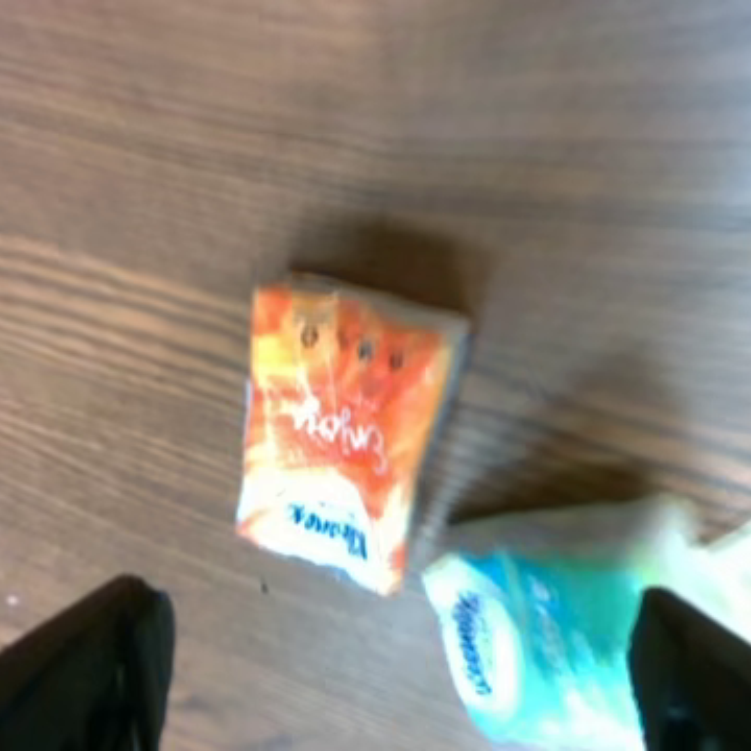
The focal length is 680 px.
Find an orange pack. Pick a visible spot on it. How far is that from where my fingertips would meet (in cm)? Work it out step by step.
Where the fingertips would meet: at (388, 618), depth ≈ 9.5 cm
Orange pack: at (357, 351), depth ≈ 16.4 cm
Ahead = object depth - fingertip depth = 16.4 - 9.5 = 6.9 cm
Right of the fingertips ≈ -0.8 cm
Down from the fingertips ≈ -4.0 cm
Straight-line distance = √(ahead² + right² + down²) = √(6.9² + (-0.8)² + (-4.0)²) = 8.0 cm
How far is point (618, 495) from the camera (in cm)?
18.4
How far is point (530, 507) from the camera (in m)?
0.193
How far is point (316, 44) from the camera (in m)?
0.169
